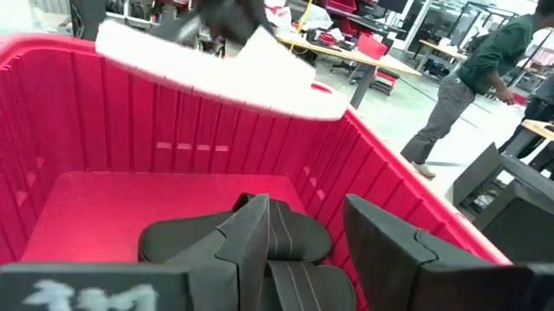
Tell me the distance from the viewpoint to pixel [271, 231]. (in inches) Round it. Approx. 14in.
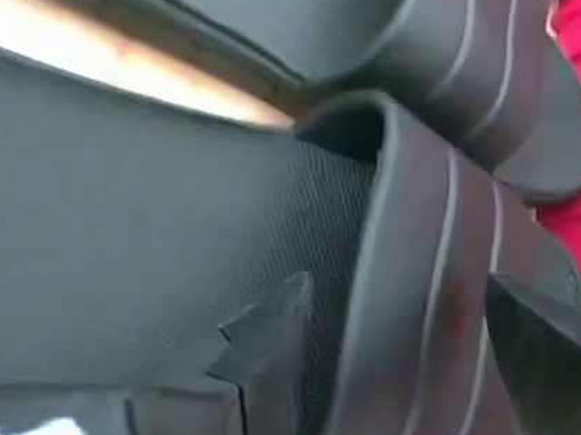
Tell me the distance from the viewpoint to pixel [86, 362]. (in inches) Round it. Approx. 4in.
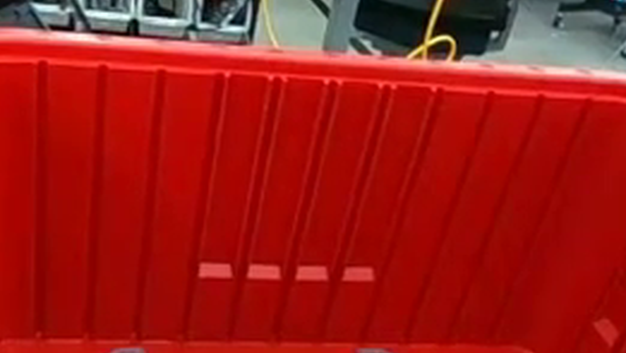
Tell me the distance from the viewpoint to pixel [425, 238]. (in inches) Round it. Approx. 20in.
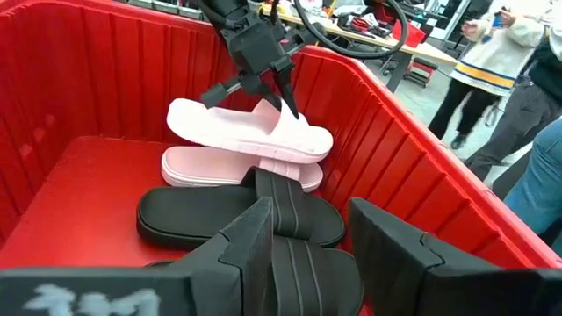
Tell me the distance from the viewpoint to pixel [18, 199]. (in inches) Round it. Approx. 12in.
